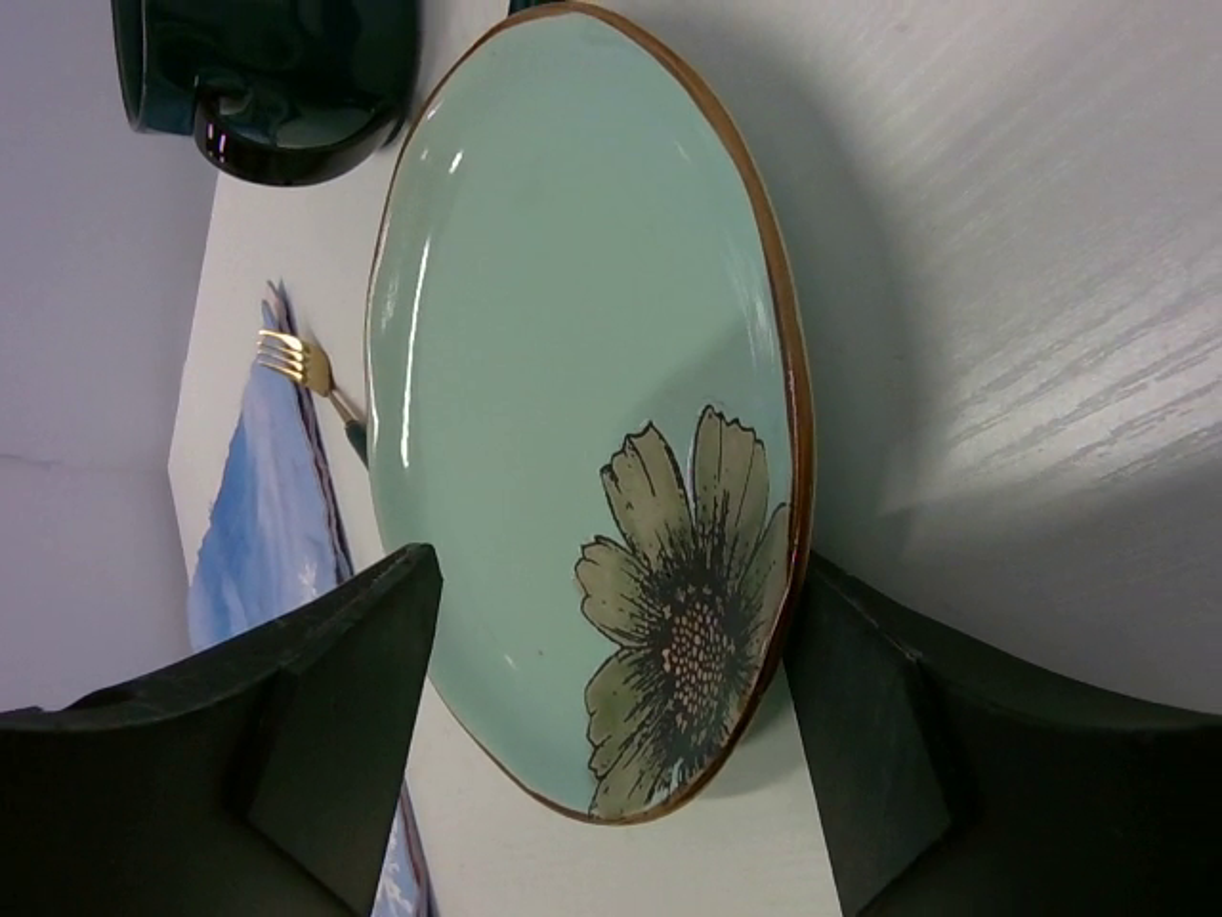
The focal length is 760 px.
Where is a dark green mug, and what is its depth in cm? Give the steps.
Location: (291, 90)
Endpoints: (123, 92), (409, 92)
Apparent size = 409 - 123 = 286 px
Physical size ≈ 10.0 cm
Depth = focal length × physical size / apparent size = 760 × 10.0 / 286 = 26.6 cm
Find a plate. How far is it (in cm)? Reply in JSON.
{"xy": [592, 419], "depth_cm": 19.4}
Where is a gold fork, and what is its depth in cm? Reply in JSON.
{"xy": [294, 358], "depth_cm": 39.5}
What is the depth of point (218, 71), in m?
0.233
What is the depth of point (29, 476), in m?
0.877
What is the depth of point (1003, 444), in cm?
11.6
